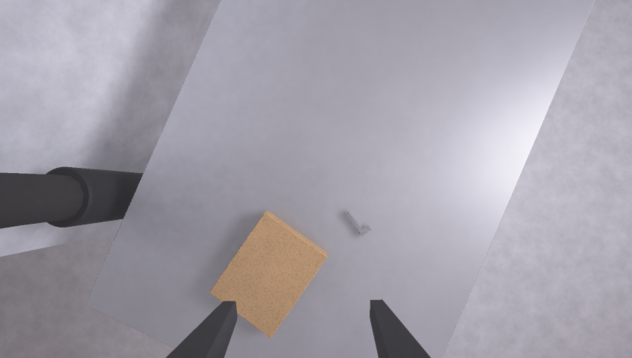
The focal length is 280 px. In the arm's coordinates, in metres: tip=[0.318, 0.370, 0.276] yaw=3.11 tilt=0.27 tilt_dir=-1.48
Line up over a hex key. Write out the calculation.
Hex key: pixel (357, 224)
Where the gripper would land: (319, 232)
Offset right in the picture ≈ 0.054 m
Offset up in the picture ≈ 0.013 m
Picture right, in the arm's axes = (cos(yaw), sin(yaw)) = (cos(3.11), sin(3.11)) = (-1.000, 0.032)
Picture up, in the arm's axes = (-sin(yaw), cos(yaw)) = (-0.032, -1.000)
Move = offset right × picture right + offset up × picture up = 0.054 × (-1.000, 0.032) + 0.013 × (-0.032, -1.000) = (-0.054, -0.011) m
Target = tip + move = (0.318, 0.370) + (-0.054, -0.011) = (0.264, 0.359) m
Distance to move = √((-0.054)² + (-0.011)²) = 0.055 m
Already lined up (within 0.02 m)? 0.055 ≥ 0.02, so no
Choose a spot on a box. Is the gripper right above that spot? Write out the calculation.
Box: pixel (269, 273)
Where the gripper would land: (319, 232)
Offset right in the picture ≈ -0.070 m
Offset up in the picture ≈ -0.051 m
Picture right, in the arm's axes = (cos(yaw), sin(yaw)) = (cos(3.11), sin(3.11)) = (-1.000, 0.032)
Picture up, in the arm's axes = (-sin(yaw), cos(yaw)) = (-0.032, -1.000)
Move = offset right × picture right + offset up × picture up = -0.070 × (-1.000, 0.032) + (-0.051) × (-0.032, -1.000) = (0.072, 0.049) m
Target = tip + move = (0.318, 0.370) + (0.072, 0.049) = (0.390, 0.419) m
Distance to move = √(0.072² + 0.049²) = 0.087 m
Lined up (within 0.02 m)? 0.087 ≥ 0.02, so no
